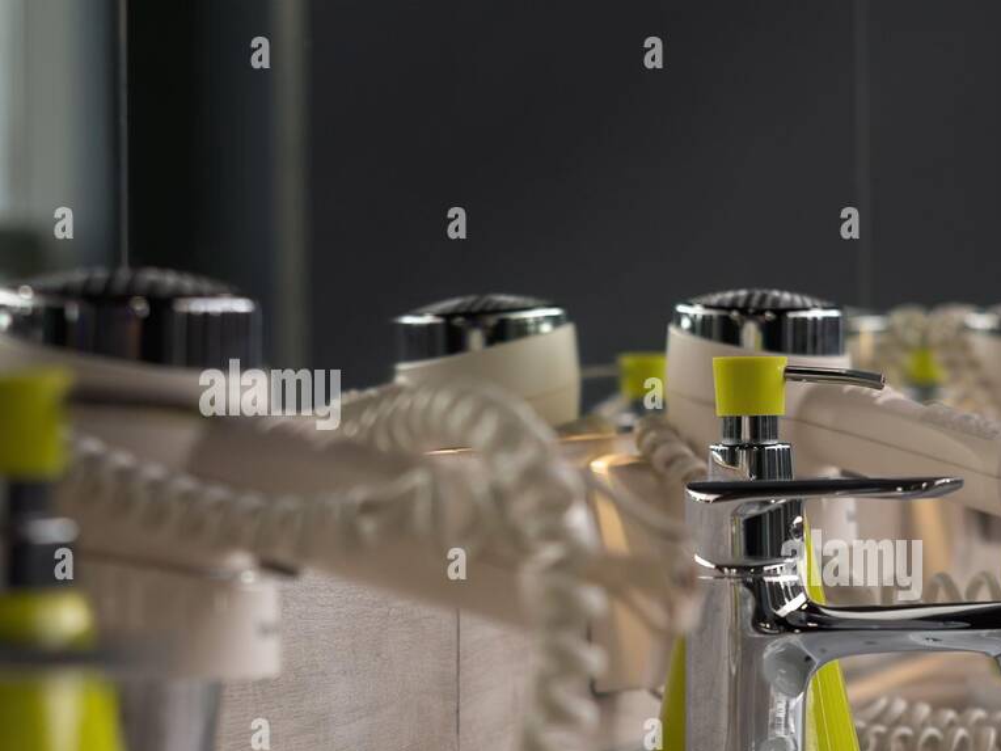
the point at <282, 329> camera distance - 1.305m
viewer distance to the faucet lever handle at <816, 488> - 1.108m
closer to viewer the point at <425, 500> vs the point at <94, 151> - The point at <425, 500>
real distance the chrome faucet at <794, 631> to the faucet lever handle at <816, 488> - 0.074m
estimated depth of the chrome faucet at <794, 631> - 1.166m
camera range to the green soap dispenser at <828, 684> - 1.327m
